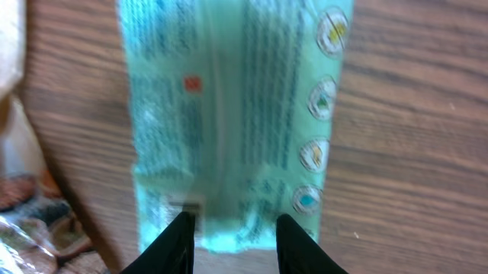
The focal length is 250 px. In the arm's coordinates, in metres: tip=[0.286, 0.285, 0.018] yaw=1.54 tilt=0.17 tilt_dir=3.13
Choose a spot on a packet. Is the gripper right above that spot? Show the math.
Packet: at (46, 246)
Where the gripper would land: (241, 211)
Gap right in the image ≈ -0.085 m
Gap up in the image ≈ -0.017 m
Image right, in the arm's axes = (cos(yaw), sin(yaw)) = (cos(1.54), sin(1.54)) = (0.031, 1.000)
Image up, in the arm's axes = (-sin(yaw), cos(yaw)) = (-1.000, 0.031)
Move = gap right × image right + gap up × image up = -0.085 × (0.031, 1.000) + (-0.017) × (-1.000, 0.031) = (0.014, -0.086) m
Goal = tip + move = (0.286, 0.285) + (0.014, -0.086) = (0.300, 0.199) m
Distance to move = √(0.014² + (-0.086)²) = 0.087 m
Lined up (within 0.02 m)? 0.087 ≥ 0.02, so no
